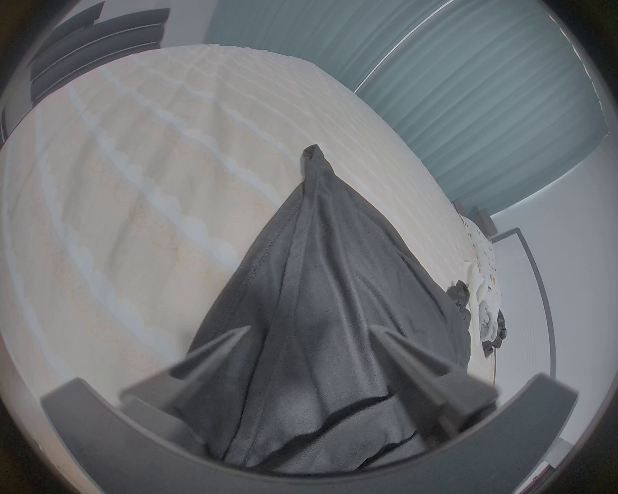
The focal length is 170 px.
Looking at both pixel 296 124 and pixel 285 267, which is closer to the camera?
pixel 285 267

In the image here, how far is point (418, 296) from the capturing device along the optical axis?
0.23 m

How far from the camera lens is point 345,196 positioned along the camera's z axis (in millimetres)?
206

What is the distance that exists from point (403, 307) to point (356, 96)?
1181 millimetres

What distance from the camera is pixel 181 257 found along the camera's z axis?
0.10 metres

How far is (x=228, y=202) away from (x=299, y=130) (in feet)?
0.64

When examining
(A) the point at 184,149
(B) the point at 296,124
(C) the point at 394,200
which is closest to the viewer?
(A) the point at 184,149

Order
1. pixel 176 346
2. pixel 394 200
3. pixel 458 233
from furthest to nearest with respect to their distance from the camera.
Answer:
pixel 458 233 → pixel 394 200 → pixel 176 346

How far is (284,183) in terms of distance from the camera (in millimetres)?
180

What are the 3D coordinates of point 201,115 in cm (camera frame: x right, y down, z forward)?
(-13.4, -16.5, 15.2)

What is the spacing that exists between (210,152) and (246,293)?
0.15 m

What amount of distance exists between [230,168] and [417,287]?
29.9 cm

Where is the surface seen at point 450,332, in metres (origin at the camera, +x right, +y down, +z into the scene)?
(0.302, 0.180, 0.264)

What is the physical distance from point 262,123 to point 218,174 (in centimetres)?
12.8

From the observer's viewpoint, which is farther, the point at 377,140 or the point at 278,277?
the point at 377,140

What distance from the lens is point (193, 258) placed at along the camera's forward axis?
0.11 metres

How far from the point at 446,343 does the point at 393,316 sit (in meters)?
0.21

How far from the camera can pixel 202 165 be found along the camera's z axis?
0.14 m

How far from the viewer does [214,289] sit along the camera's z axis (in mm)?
108

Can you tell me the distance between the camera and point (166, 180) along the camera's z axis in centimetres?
11.2

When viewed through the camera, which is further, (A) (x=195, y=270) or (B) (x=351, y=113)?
(B) (x=351, y=113)

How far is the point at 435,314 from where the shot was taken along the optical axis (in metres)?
0.24

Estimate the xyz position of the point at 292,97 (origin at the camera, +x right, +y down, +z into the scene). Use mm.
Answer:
(-36, -329, 290)
